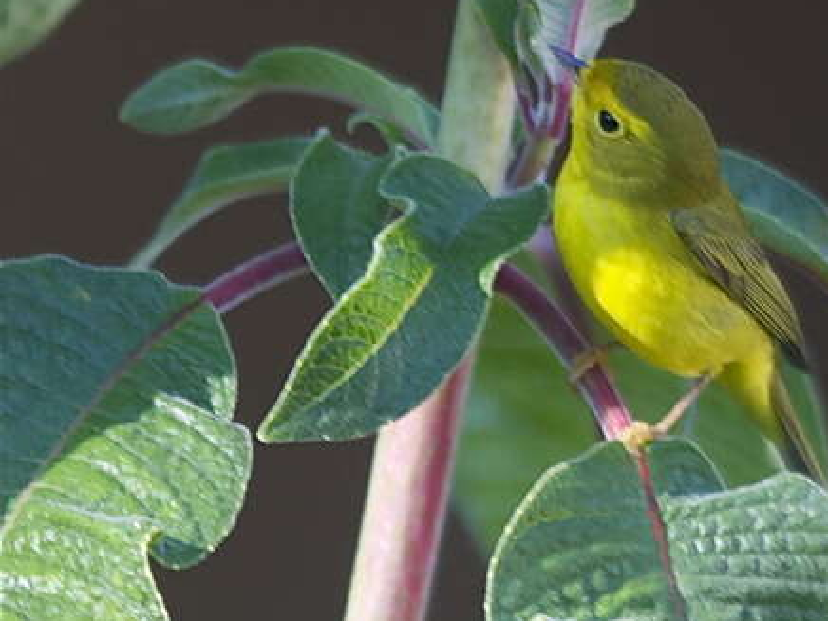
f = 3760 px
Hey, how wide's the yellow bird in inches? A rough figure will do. 2
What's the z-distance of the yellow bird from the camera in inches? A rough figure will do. 37
